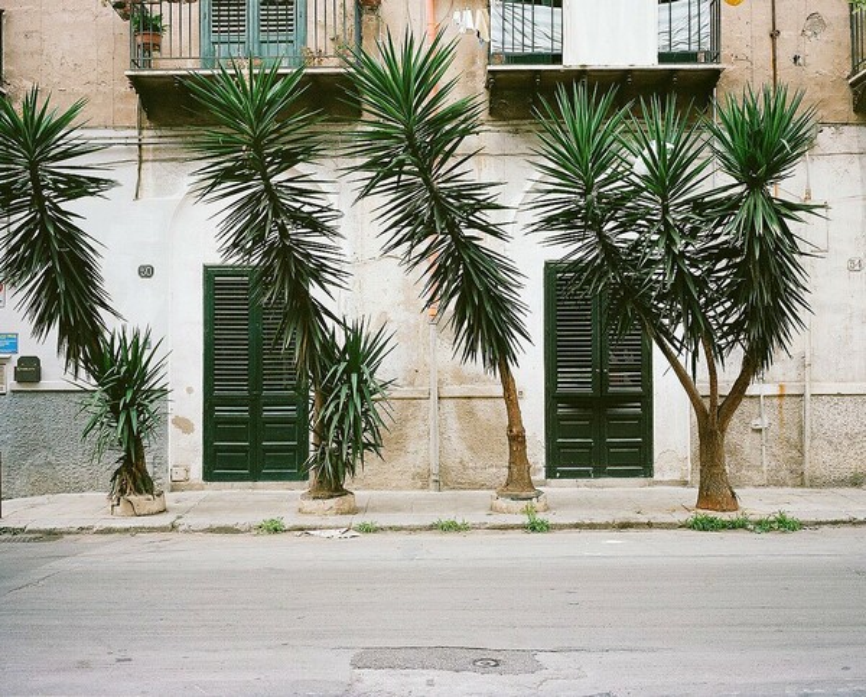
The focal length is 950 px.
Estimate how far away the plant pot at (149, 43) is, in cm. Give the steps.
Opposite edges: (135, 40), (162, 40)
Actual size ≈ 35.5 cm
Size in pixels = 162 - 135 = 27 px
Depth = focal length · actual size / size in pixels = 950 · 35.5 / 27 = 1249.1 cm
